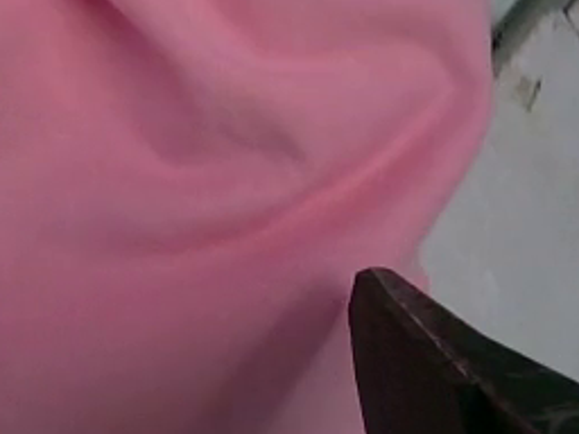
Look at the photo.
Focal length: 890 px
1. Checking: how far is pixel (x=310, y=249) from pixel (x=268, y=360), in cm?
2.4 centimetres or so.
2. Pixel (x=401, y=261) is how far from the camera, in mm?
I'd say 184 millimetres.
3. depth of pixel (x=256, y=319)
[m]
Its depth is about 0.174 metres.
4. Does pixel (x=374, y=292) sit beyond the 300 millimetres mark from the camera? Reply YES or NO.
NO
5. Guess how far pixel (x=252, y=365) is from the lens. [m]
0.177 metres or so.
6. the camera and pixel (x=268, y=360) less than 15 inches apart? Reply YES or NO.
YES
